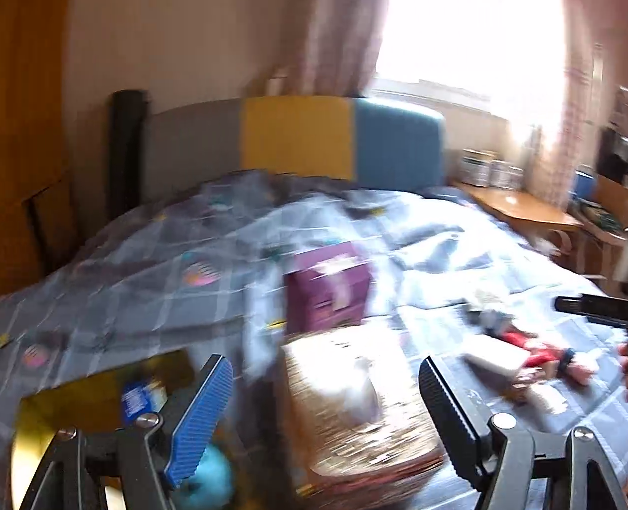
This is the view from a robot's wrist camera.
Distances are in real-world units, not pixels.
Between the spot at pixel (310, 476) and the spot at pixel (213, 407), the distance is 0.13 meters.
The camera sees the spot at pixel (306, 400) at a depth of 0.23 meters.
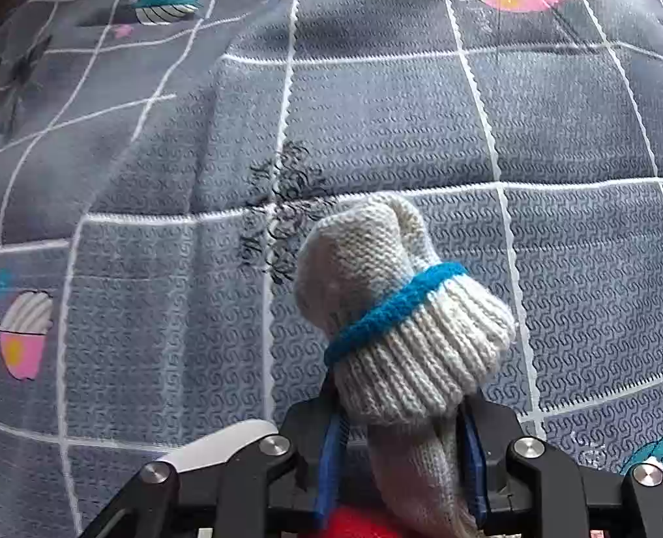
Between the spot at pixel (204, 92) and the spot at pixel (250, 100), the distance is 0.03 meters.
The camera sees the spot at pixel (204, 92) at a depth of 0.21 meters.
